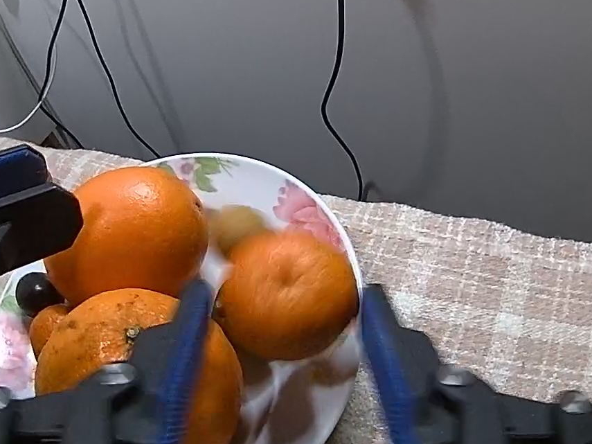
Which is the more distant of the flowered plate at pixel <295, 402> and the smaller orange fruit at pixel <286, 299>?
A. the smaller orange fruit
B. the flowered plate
B. the flowered plate
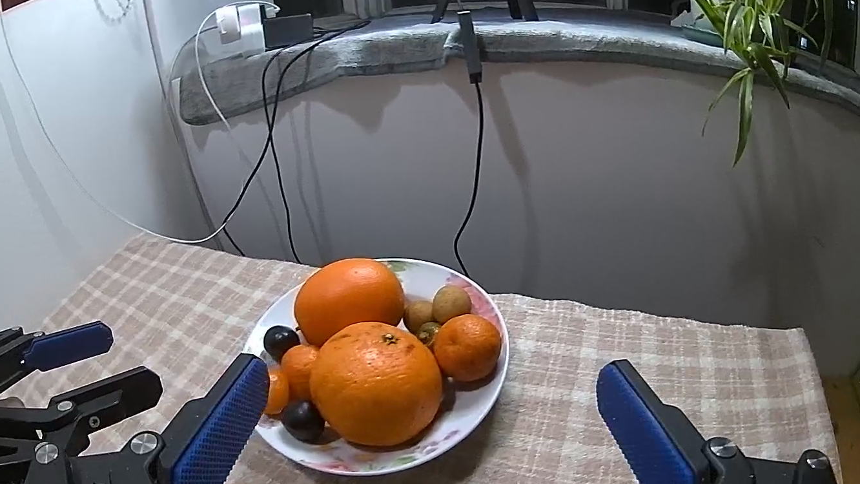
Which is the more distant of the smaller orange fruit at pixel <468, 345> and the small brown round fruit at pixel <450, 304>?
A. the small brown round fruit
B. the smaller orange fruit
A. the small brown round fruit
